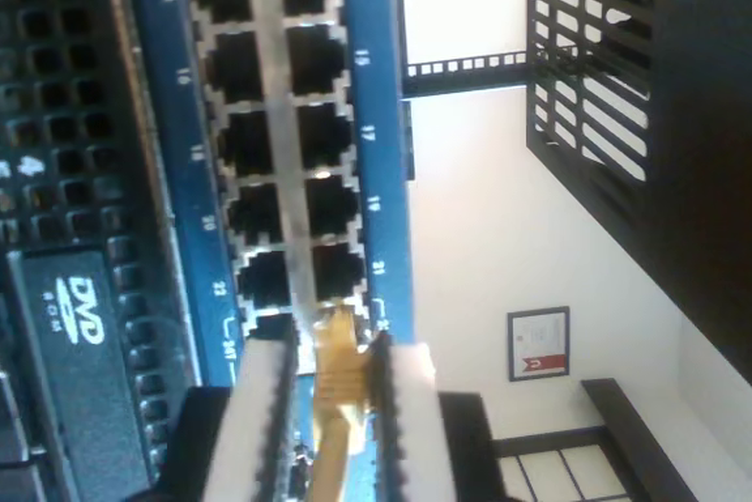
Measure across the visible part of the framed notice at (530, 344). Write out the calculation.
True size ≈ 31.7 cm
Edge pixels: (508, 344), (568, 344)
Apparent size = 568 - 508 = 60 px
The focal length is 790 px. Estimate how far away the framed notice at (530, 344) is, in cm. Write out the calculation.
Depth = focal length * true size / apparent size = 790 * 31.7 / 60 = 417.4 cm
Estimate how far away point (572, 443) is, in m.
3.874
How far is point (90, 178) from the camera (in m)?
0.133
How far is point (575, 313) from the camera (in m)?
3.798
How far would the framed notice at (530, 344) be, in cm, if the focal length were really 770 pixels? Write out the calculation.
Depth = focal length * true size / apparent size = 770 * 31.7 / 60 = 406.8 cm
